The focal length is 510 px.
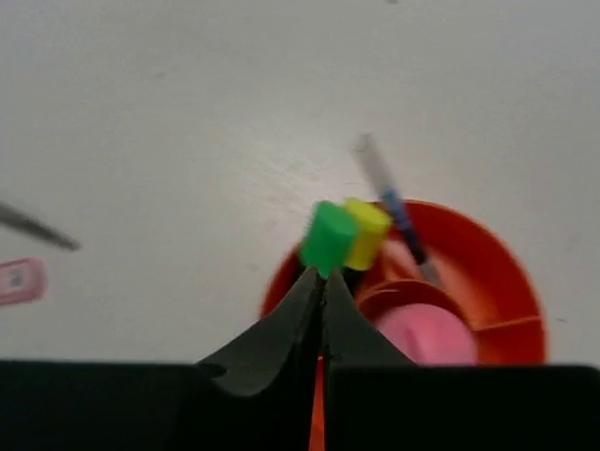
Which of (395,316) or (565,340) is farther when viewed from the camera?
(565,340)

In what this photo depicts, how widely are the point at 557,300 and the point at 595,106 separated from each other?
0.150m

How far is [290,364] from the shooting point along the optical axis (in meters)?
0.081

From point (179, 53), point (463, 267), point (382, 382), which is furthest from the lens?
point (179, 53)

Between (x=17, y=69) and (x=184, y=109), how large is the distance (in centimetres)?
13.4

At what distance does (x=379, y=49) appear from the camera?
383 mm

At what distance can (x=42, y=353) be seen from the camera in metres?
0.362

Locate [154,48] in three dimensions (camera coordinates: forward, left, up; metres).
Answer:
(0.397, 0.110, 0.136)

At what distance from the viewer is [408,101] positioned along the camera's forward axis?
37.4 centimetres

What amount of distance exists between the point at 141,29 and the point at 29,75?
3.61 inches

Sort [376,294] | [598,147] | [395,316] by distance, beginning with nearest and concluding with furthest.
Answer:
[395,316], [376,294], [598,147]

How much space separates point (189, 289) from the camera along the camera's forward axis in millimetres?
362

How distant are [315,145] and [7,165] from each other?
22.7 centimetres

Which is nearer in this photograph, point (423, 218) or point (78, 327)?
point (423, 218)

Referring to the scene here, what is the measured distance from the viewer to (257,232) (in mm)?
366

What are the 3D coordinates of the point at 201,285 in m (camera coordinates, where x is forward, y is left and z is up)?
(0.362, 0.068, -0.042)

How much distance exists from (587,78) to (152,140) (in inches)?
13.07

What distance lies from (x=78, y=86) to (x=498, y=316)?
34.1 centimetres

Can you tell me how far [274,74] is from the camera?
1.267 ft

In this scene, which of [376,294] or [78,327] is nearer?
[376,294]

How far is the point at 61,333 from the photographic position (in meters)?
0.363

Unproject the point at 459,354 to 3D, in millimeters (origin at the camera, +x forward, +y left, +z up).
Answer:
(193, -62, -50)

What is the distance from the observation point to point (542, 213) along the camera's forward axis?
0.352 meters
